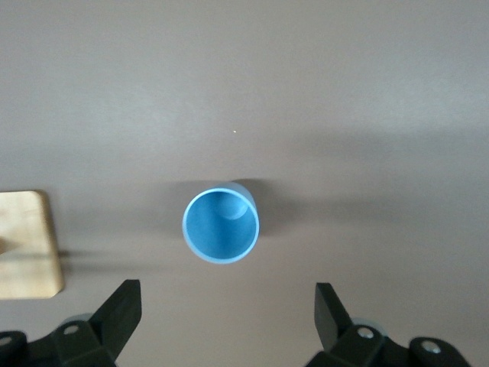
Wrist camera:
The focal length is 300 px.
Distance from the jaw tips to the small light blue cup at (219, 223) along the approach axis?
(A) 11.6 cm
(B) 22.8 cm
B
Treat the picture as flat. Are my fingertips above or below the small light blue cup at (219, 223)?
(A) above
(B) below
B
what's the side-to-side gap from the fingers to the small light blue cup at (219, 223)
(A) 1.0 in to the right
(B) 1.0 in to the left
B
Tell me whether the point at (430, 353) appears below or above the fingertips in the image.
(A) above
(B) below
B
